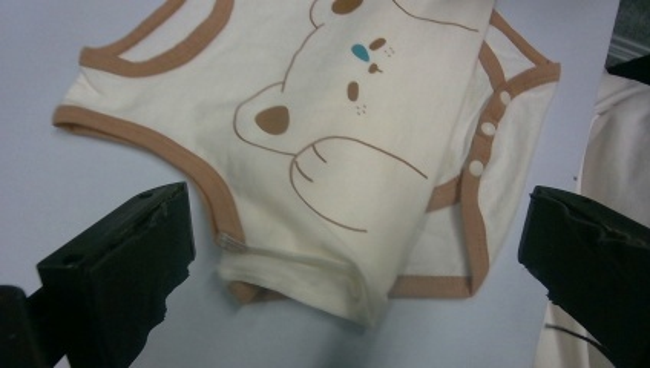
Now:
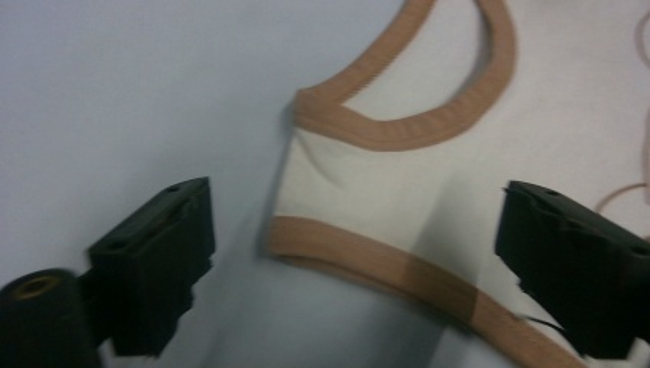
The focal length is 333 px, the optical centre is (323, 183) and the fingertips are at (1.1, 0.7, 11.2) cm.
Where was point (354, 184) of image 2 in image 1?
[111, 93]
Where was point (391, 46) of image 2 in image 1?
[154, 23]
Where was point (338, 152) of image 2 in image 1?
[105, 78]
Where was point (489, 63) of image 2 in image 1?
[211, 23]
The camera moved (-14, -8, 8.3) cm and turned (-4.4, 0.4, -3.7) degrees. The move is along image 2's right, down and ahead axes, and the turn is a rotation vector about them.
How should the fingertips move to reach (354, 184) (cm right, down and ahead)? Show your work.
Same point in image 1: (111, 93)
Lens distortion: small
With the camera's turn undone = (111, 93) rotated by (4.4, -0.4, 3.7) degrees = (109, 50)
Parallax in x = 109 - 354 = -245 px
Pixels from centre = 109 - 323 = -214 px
Depth = (focal length × move right - pixels from centre × move ahead) / parallax = (333 × (-14) - (-214) × 8.3) / (-245) = (-4662 - (-1776.2)) / (-245) = -2885.8 / (-245) = 11.8 cm
Right of the camera = (x - centre x) × depth / focal length = (354 - 323) × 11.8 / 333 = 1.1 cm
Down from the camera = (y - centre y) × depth / focal length = (184 - 183) × 11.8 / 333 = 0.0 cm
Offset = (right, down, depth) - fingertips = (1.1, 0.0, 11.8) - (1.1, 0.7, 11.2) = (0.0, -0.7, 0.6) cm
If I closed now, would that point be between the fingertips? maybe
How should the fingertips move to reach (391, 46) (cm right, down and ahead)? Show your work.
Same point in image 1: (154, 23)
Lens distortion: small
With the camera's turn undone = (154, 23) rotated by (4.4, -0.4, 3.7) degrees = (156, -22)
Parallax in x = 156 - 391 = -235 px
Pixels from centre = 156 - 323 = -167 px
Depth = (focal length × move right - pixels from centre × move ahead) / parallax = (333 × (-14) - (-167) × 8.3) / (-235) = (-4662 - (-1386.1)) / (-235) = -3275.9 / (-235) = 13.9 cm
Right of the camera = (x - centre x) × depth / focal length = (391 - 323) × 13.9 / 333 = 2.8 cm
Down from the camera = (y - centre y) × depth / focal length = (46 - 183) × 13.9 / 333 = -5.7 cm
Offset = (right, down, depth) - fingertips = (2.8, -5.7, 13.9) - (1.1, 0.7, 11.2) = (1.7, -6.4, 2.7) cm
If I closed now, would that point be between the fingertips? no
